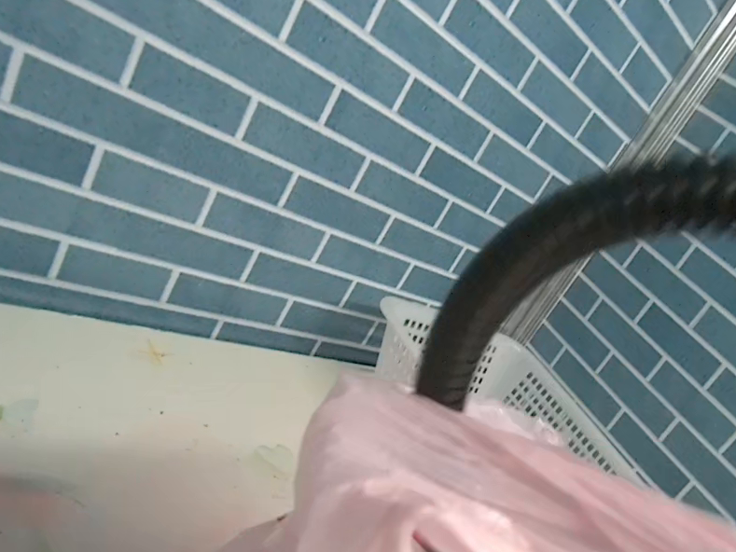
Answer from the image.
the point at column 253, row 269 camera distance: 652 millimeters
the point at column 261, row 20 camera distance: 540 millimeters
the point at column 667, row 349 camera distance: 740 millimeters
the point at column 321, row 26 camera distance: 561 millimeters
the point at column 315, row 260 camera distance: 680 millimeters
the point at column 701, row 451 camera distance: 684 millimeters
